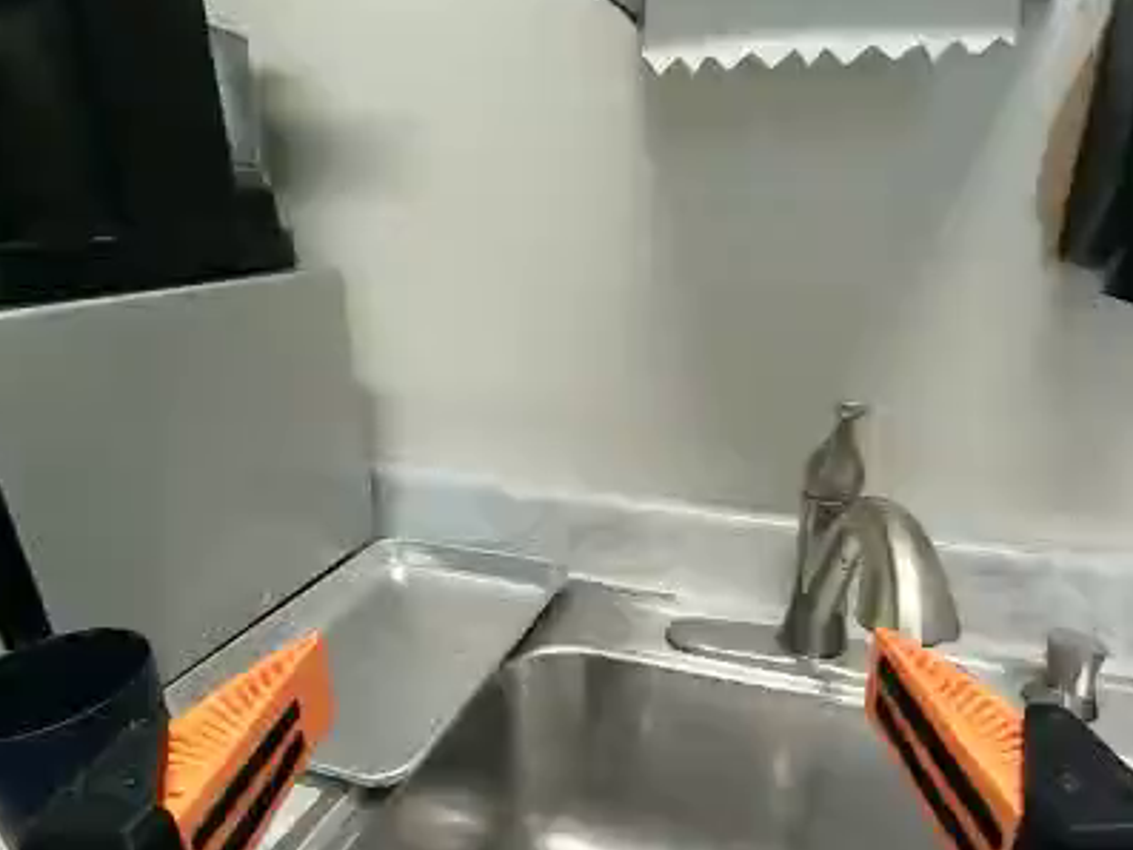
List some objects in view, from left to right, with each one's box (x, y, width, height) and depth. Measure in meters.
metal tray: [168, 539, 397, 248]; 0.655 m
metal faucet: [779, 496, 183, 163]; 0.383 m
soap dispenser: [793, 402, 75, 191]; 0.532 m

